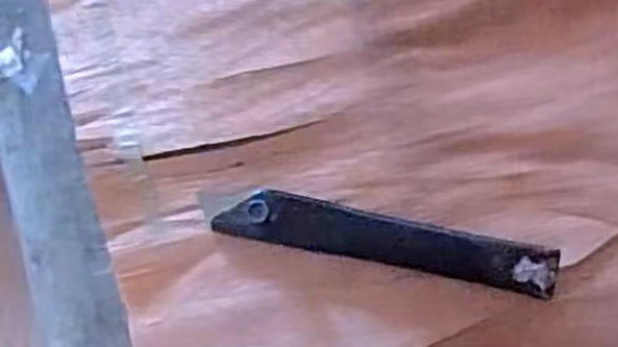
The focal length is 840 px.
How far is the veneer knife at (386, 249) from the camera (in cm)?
38.6
